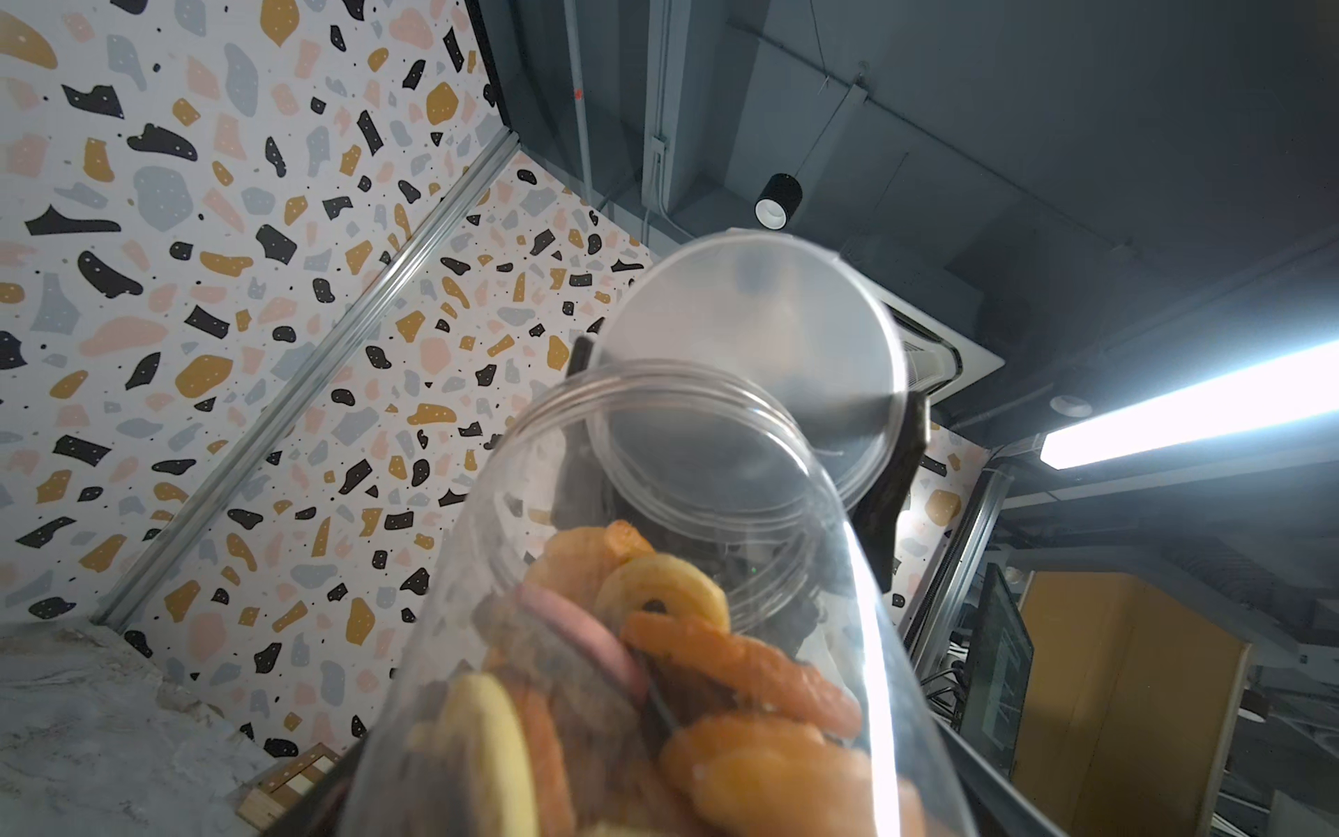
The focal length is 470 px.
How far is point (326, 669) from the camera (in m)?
0.68
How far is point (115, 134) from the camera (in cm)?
43.1
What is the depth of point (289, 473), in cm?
72.5
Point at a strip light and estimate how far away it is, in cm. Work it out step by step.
Position in the image: (1188, 411)
Edges: (1186, 387), (1202, 440)
Span in pixels = √((1202 − 1186)² + (440 − 387)²) = 55 px
Actual span ≈ 5.2 cm
Distance from the camera = focal length × actual span / span in pixels = 470 × 5.2 / 55 = 44.4 cm
